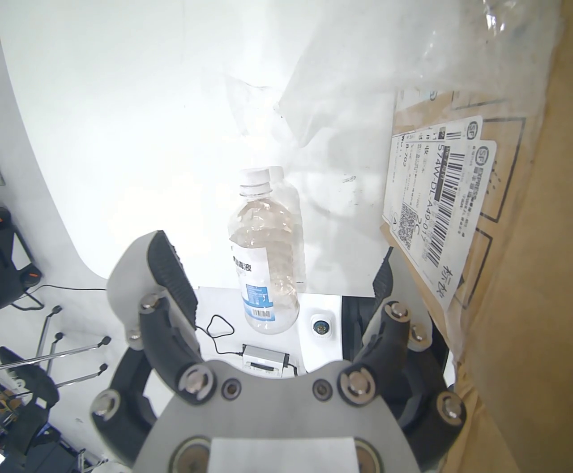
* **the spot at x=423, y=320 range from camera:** 8cm
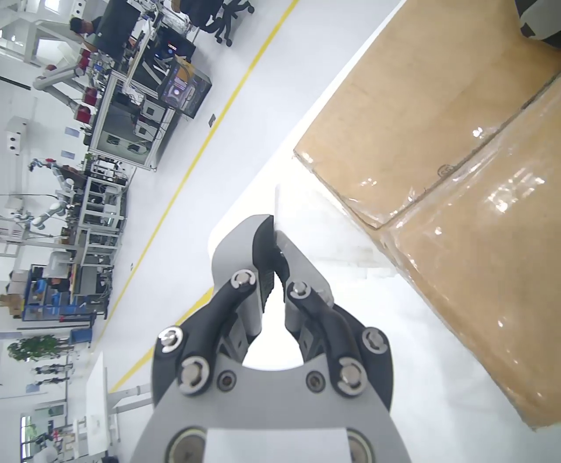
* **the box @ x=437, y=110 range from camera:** 12cm
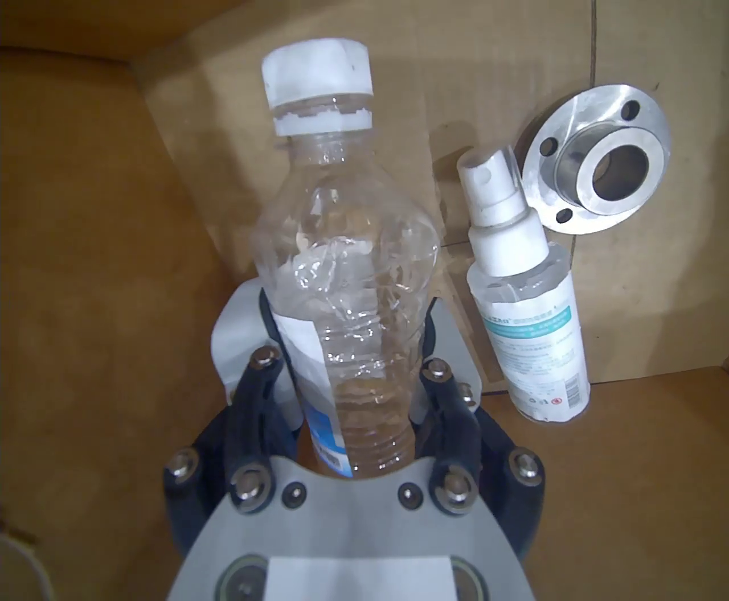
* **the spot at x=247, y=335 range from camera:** 9cm
